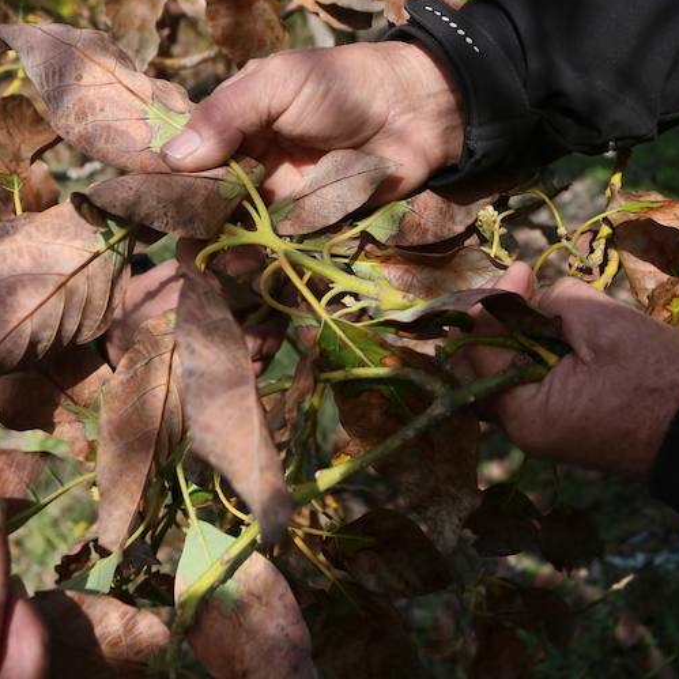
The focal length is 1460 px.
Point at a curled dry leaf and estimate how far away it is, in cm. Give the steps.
Location: (229, 406)
Edge pixels: (185, 278), (272, 539)
Span in the image = √((272 − 185)² + (539 − 278)²) = 275 px
Actual span ≈ 13.0 cm
Distance from the camera = focal length × actual span / span in the image = 1460 × 13.0 / 275 = 69.0 cm
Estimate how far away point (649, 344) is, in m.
0.84
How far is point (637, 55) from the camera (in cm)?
98.9
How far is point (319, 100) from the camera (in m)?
0.91
